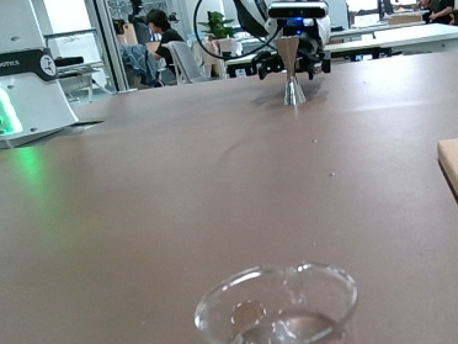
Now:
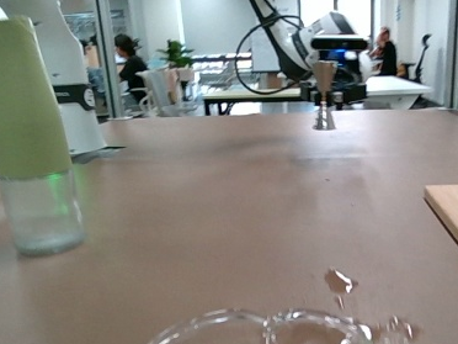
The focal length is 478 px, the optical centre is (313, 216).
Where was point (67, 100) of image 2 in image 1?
[18, 70]
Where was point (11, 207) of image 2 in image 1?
out of view
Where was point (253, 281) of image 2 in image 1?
[106, 323]
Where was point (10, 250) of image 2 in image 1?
out of view
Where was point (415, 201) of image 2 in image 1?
[426, 163]
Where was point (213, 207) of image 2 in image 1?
[143, 191]
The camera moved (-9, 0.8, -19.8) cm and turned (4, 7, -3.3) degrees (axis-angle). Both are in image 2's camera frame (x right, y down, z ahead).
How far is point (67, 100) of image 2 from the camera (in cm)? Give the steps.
Same point in image 1: (18, 70)
Lens distortion: small
Without the rotation = (18, 70) rotated by (-4, -7, 3.3) degrees = (-53, 75)
Parallax in x = -53 - 67 = -120 px
Pixels from centre = -53 - 313 = -366 px
Depth = (focal length · move right - pixels from centre · move ahead) / parallax = (478 · (-9) - (-366) · (-19.8)) / (-120) = (-4302 - 7246.8) / (-120) = -11548.8 / (-120) = 96.2 cm
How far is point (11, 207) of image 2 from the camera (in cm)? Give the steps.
Same point in image 1: out of view, so can't triangulate
Depth by eye ≈ 48.6 cm
